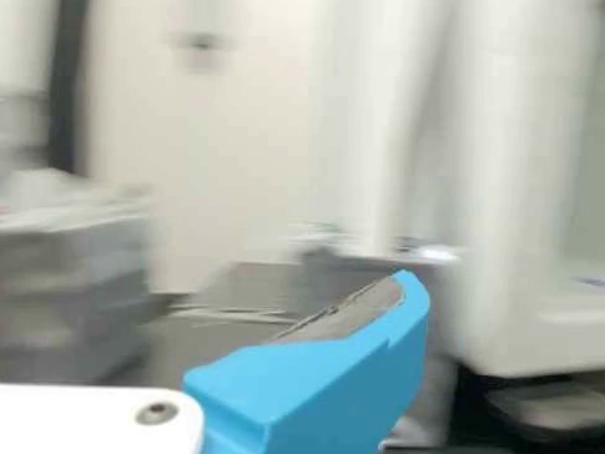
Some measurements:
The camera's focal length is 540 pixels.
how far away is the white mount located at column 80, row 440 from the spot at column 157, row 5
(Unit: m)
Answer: I'd say 1.26m.
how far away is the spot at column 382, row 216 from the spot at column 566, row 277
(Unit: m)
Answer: I'd say 0.23m.
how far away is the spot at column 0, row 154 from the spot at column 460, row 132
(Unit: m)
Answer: I'd say 0.30m.
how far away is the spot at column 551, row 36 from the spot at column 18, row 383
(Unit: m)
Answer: I'd say 0.39m.
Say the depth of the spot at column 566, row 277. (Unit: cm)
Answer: About 44cm from the camera.
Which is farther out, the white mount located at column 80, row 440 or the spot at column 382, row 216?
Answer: That's the spot at column 382, row 216.
